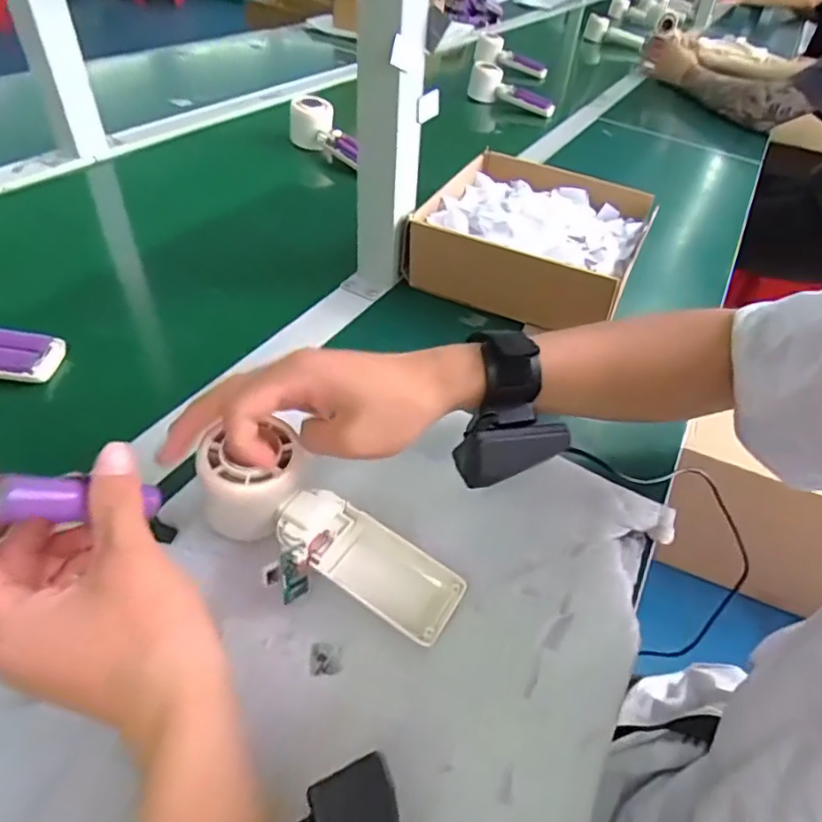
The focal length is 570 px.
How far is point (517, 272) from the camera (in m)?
0.556
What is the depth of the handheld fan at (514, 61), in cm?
126.1
